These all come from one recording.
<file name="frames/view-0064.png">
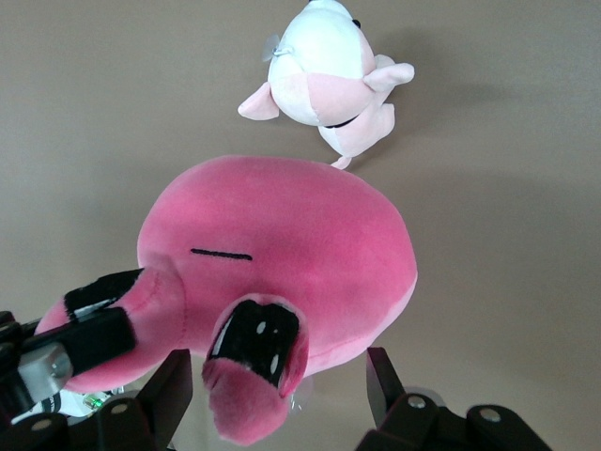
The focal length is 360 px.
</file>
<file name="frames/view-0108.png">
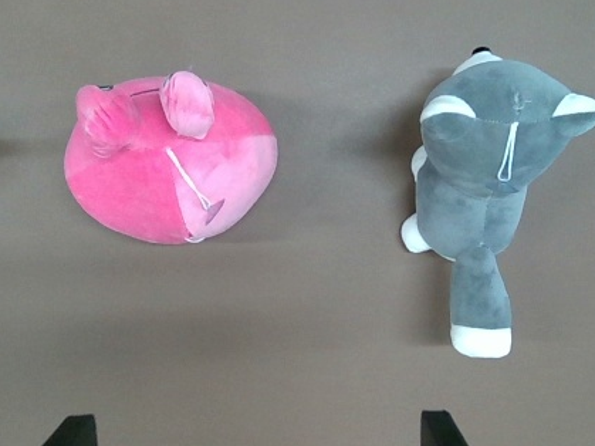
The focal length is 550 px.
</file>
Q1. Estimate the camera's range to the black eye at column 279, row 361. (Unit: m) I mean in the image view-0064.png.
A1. Approximately 0.164 meters.

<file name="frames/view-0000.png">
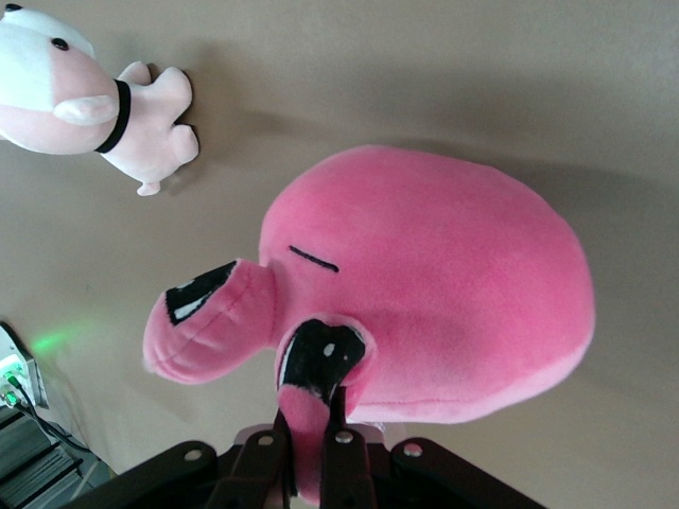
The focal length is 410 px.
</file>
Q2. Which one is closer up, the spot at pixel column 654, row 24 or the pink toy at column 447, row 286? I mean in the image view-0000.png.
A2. The pink toy at column 447, row 286.

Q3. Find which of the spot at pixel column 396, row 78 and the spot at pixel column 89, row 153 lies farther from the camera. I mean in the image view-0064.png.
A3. The spot at pixel column 89, row 153.

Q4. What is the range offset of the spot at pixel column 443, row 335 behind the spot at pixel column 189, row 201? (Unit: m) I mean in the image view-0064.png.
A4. Approximately 0.318 meters.

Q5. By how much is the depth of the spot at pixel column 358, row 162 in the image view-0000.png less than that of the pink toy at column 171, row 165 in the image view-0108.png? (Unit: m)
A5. 0.205 meters.

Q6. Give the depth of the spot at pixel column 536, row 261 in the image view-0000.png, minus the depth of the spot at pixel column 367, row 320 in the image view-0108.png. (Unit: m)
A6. -0.408 meters.

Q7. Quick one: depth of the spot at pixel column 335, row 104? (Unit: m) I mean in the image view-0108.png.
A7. Approximately 0.568 meters.

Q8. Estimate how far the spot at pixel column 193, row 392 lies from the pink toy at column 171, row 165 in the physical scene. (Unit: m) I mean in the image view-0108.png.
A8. Approximately 0.286 meters.

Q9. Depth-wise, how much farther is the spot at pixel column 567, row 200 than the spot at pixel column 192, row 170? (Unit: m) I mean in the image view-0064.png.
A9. Approximately 0.191 meters.

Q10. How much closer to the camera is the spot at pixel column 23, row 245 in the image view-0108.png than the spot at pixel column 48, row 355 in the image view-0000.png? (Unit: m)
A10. 0.316 meters.

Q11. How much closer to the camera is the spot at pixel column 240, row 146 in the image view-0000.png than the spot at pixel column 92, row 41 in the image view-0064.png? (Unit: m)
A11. 0.188 meters.

